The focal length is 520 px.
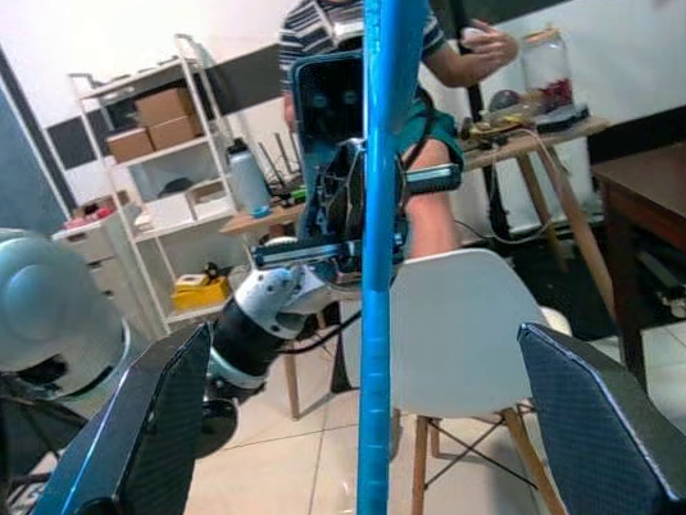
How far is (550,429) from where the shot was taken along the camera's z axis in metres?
0.096

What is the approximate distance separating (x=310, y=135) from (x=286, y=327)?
0.476ft

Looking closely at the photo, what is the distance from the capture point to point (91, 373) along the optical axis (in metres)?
0.302

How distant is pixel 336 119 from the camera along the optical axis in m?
0.281

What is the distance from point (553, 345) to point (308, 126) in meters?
0.214

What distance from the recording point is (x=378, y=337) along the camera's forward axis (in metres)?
0.113

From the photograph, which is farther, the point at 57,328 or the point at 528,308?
the point at 528,308

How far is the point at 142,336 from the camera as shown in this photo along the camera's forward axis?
0.365 meters

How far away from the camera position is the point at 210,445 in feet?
1.284

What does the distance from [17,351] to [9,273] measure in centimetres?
4.0

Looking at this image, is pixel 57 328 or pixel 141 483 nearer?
pixel 141 483

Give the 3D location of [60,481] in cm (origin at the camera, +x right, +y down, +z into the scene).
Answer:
(-3.7, 2.9, 6.6)

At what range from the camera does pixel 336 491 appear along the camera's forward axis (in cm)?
138.8

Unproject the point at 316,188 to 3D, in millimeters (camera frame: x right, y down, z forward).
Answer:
(-15, -36, 274)

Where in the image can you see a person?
[430,45]

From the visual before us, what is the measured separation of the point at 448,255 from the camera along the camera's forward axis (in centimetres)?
77.9

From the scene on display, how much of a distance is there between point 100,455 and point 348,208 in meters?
0.185

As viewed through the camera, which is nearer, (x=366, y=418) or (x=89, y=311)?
(x=366, y=418)
